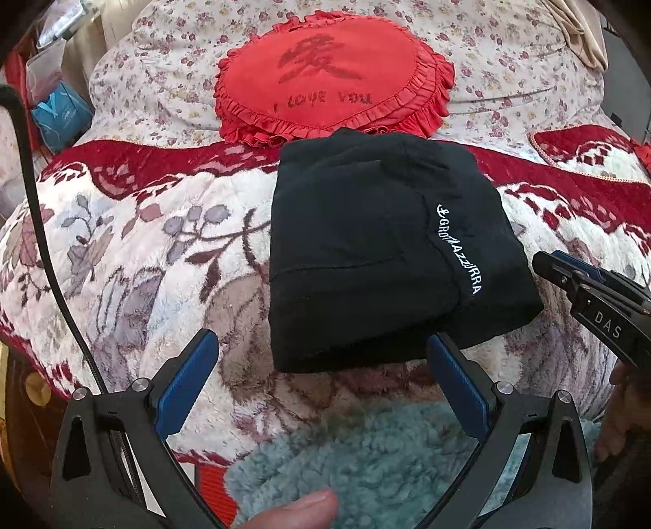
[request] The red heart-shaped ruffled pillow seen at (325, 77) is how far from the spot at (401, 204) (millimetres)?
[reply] 259 mm
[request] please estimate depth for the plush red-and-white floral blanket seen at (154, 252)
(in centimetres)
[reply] 20 cm
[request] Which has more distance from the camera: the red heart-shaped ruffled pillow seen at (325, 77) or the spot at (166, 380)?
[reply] the red heart-shaped ruffled pillow seen at (325, 77)
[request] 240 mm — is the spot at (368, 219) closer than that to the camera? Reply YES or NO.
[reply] YES
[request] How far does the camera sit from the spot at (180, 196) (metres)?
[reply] 0.24 m
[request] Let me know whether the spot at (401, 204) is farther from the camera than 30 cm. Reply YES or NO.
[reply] NO
